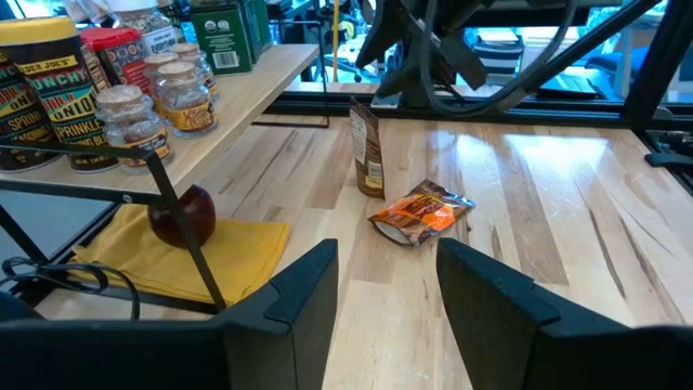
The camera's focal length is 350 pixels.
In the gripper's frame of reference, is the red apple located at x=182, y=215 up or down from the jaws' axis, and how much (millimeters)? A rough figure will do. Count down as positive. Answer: 49
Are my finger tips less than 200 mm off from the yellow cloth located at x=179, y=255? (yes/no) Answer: no
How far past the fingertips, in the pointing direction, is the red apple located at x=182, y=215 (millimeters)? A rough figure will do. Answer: 153
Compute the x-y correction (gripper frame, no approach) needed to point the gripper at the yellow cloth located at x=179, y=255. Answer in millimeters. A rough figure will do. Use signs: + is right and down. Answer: -206, 142
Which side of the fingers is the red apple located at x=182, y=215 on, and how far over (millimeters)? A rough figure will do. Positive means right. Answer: -140
